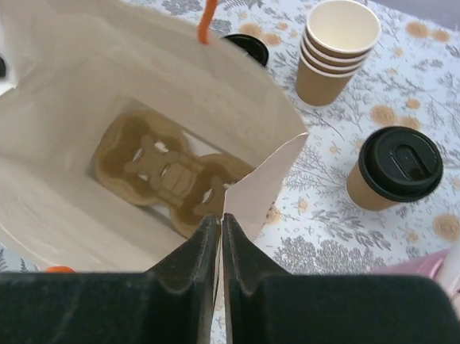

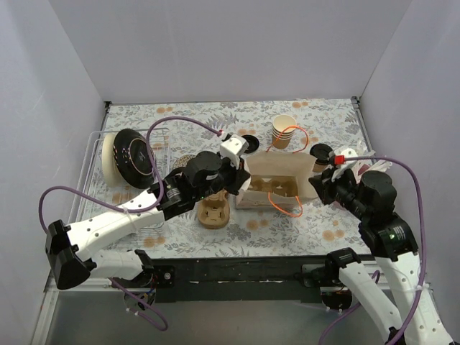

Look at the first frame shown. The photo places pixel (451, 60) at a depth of 0.528m.
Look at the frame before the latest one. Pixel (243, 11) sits 0.569m from the camera.
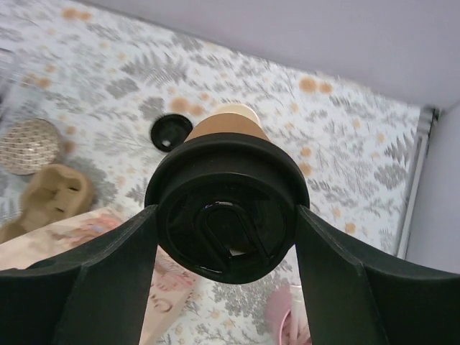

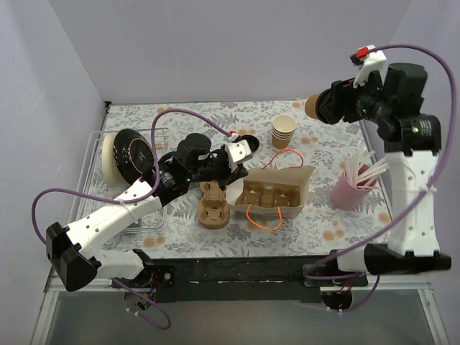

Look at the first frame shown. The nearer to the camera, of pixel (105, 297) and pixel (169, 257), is pixel (105, 297).
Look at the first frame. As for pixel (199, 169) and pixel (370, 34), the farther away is pixel (370, 34).
